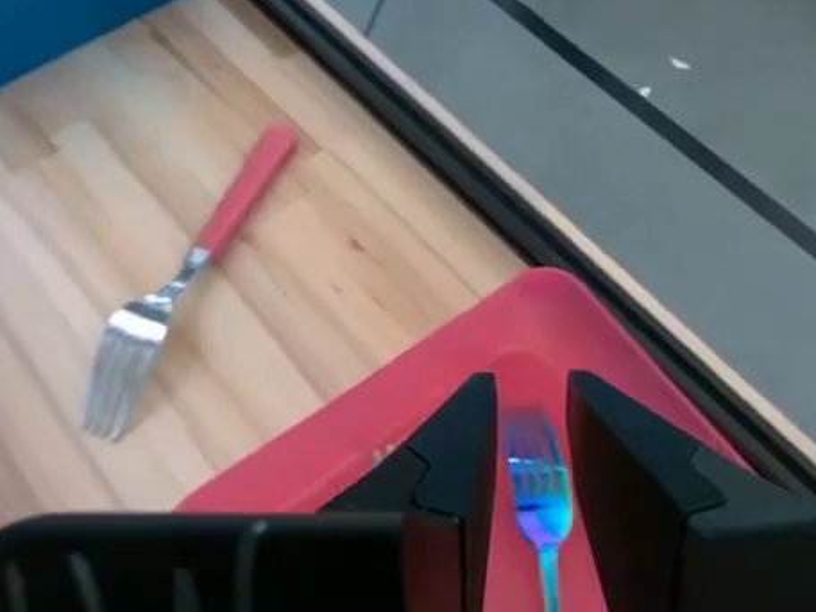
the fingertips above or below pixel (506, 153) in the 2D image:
below
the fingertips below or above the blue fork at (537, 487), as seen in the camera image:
above
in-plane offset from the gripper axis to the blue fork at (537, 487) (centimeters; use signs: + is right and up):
[1.2, -10.8]
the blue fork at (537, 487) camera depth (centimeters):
24.6
